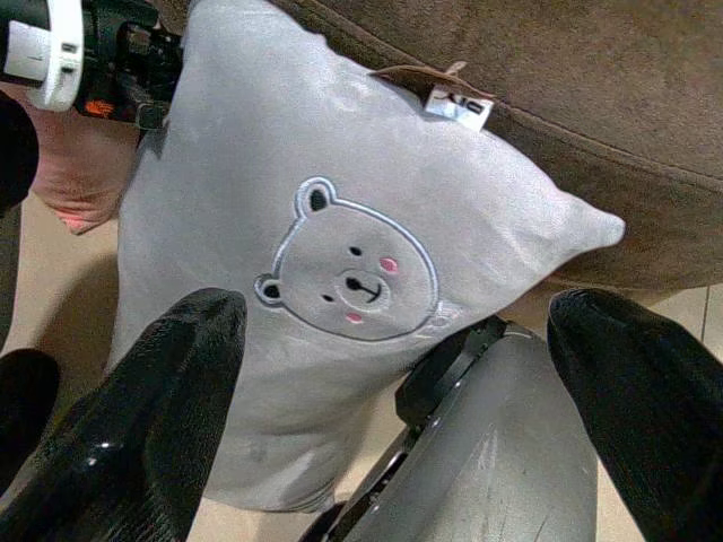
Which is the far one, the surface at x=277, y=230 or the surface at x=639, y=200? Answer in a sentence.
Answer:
That's the surface at x=639, y=200.
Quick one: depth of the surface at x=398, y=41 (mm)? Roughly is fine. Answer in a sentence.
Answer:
I'd say 225 millimetres.
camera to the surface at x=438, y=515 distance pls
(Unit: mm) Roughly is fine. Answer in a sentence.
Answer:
It's about 127 millimetres away.
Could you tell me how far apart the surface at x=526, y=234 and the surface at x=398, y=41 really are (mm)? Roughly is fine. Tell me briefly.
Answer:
~114 millimetres
